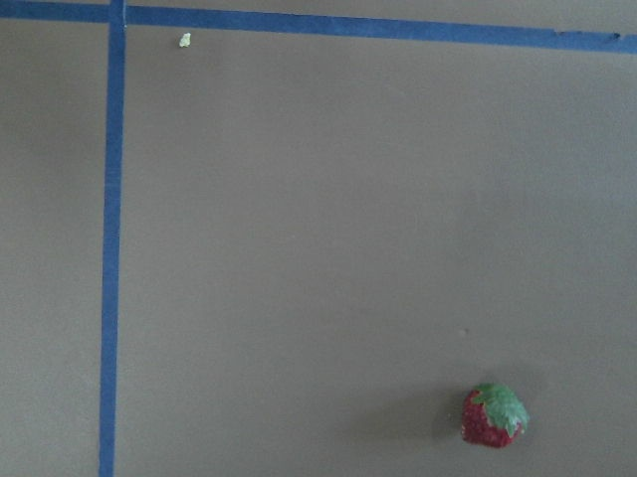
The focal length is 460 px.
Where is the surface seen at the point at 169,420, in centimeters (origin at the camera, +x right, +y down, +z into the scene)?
(-9.0, 10.8, 27.8)

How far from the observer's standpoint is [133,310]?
27.1cm

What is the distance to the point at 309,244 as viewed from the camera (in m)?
0.259

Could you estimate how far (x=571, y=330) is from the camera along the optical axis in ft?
0.837

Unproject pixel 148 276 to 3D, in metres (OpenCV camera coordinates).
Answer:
(-0.098, 0.021, 0.268)

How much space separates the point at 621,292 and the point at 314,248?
169 mm

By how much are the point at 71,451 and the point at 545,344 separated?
29.0 cm

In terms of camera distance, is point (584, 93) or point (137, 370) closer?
point (584, 93)

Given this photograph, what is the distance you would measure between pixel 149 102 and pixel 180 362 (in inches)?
5.88

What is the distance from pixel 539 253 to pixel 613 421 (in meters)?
0.106

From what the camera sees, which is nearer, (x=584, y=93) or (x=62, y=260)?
(x=584, y=93)

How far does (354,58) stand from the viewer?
0.245 metres

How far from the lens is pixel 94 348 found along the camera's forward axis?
27.6cm

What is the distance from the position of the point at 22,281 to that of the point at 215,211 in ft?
0.410

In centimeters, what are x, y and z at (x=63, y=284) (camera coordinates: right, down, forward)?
(-15.0, 2.6, 27.2)

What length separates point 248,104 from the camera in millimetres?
252

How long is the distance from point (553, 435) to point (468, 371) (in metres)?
0.062

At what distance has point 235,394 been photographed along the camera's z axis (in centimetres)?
27.3

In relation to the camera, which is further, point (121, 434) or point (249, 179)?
point (121, 434)

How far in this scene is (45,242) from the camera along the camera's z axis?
0.883 ft

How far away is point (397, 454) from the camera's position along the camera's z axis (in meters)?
0.271
